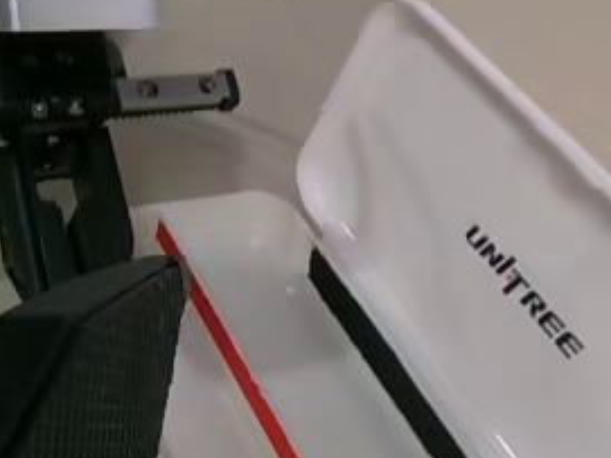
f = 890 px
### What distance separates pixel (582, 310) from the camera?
about 241 millimeters

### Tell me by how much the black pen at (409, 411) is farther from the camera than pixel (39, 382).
about 217 millimeters

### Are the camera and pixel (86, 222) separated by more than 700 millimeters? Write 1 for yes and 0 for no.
0

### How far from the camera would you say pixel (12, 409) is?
about 69 millimeters

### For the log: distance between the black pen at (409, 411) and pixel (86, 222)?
about 121 millimeters

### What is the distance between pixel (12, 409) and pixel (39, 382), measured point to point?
about 3 millimeters

